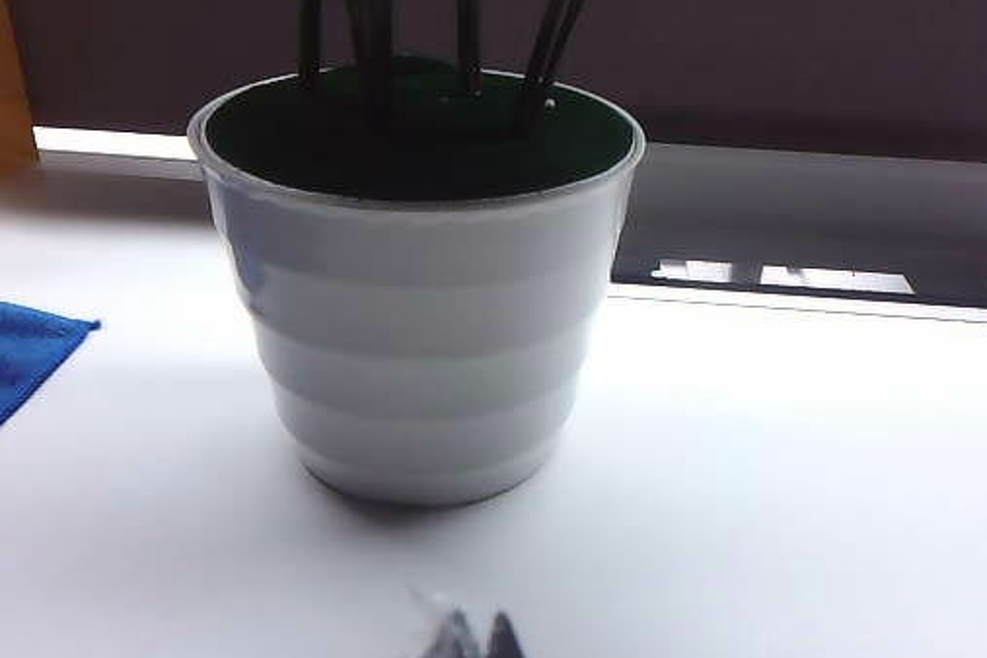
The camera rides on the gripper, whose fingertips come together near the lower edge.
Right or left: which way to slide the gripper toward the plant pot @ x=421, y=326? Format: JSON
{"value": "left"}
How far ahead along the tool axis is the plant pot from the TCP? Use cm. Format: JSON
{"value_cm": 17.7}
